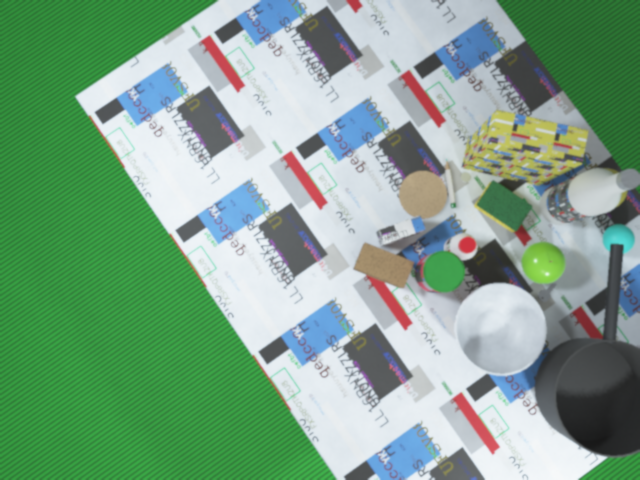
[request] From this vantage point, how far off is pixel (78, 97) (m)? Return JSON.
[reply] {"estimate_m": 1.33}
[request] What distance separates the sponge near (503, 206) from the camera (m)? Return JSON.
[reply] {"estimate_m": 1.29}
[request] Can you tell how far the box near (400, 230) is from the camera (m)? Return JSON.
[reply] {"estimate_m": 1.24}
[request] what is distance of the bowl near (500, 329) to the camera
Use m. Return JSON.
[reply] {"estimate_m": 1.29}
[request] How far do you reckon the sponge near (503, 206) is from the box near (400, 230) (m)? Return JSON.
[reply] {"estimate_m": 0.21}
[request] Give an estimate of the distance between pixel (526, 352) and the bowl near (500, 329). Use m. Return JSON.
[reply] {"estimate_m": 0.06}
